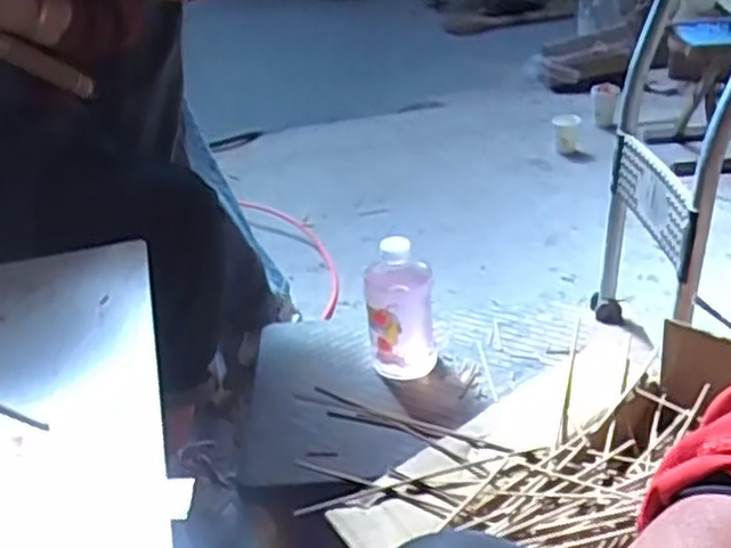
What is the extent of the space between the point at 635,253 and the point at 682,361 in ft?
2.314

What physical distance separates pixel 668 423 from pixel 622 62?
7.106 feet

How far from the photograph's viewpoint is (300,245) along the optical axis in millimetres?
1767

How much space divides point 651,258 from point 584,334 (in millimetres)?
402

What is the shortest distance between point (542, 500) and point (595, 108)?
1.663m

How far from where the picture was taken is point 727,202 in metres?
1.698

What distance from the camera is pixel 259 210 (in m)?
1.871

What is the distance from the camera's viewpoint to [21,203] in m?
0.962

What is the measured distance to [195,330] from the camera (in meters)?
1.044

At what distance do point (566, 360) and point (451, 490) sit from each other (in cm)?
40.1

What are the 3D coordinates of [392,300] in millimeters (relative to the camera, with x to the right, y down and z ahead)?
(37, 35, 1093)

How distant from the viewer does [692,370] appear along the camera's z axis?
85.4 centimetres

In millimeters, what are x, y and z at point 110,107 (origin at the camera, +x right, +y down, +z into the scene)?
(-347, -226, 1140)

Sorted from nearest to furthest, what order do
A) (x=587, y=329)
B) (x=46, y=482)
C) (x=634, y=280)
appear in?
(x=46, y=482) < (x=587, y=329) < (x=634, y=280)

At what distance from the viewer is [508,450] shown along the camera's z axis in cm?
81.4

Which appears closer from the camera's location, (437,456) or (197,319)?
(437,456)

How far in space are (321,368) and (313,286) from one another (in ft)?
1.439

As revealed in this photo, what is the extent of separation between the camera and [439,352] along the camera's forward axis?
1168mm

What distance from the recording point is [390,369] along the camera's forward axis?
113.1 cm

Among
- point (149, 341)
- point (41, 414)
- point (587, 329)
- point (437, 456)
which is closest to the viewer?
point (41, 414)

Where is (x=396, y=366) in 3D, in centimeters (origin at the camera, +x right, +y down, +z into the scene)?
(4.3, 12.8, 112.3)

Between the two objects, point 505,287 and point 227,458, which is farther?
point 505,287

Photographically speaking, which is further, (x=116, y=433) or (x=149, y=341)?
(x=149, y=341)
